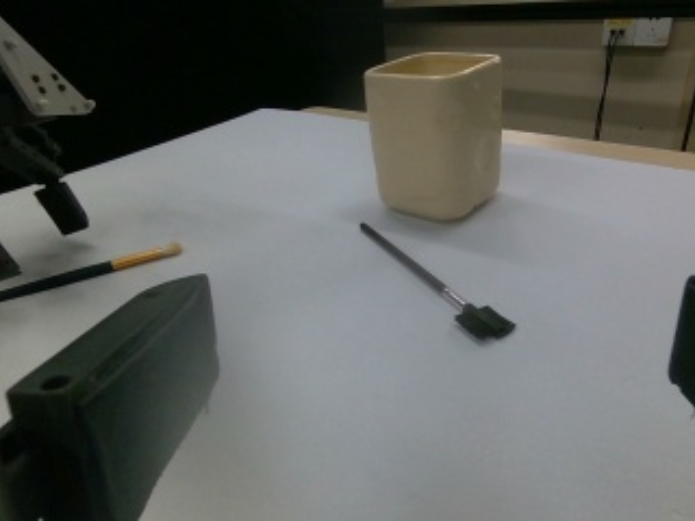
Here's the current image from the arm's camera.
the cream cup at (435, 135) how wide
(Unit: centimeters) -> 9.9
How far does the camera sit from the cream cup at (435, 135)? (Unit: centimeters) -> 32.2
